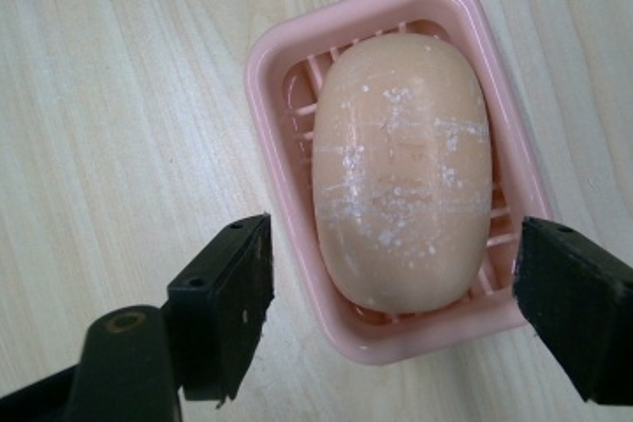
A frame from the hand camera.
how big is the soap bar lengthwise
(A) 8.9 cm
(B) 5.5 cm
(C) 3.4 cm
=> (A)
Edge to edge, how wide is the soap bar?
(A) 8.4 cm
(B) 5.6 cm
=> (B)
